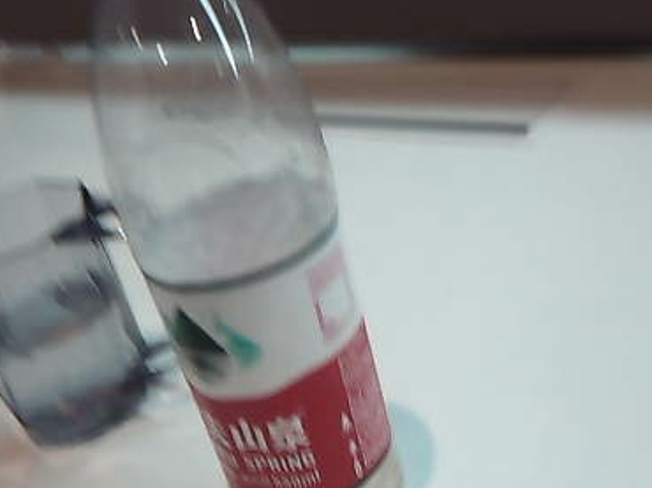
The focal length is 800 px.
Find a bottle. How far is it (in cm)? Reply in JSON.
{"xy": [214, 152], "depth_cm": 20.5}
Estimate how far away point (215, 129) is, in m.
0.203
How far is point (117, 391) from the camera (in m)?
0.380
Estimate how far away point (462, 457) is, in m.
0.326
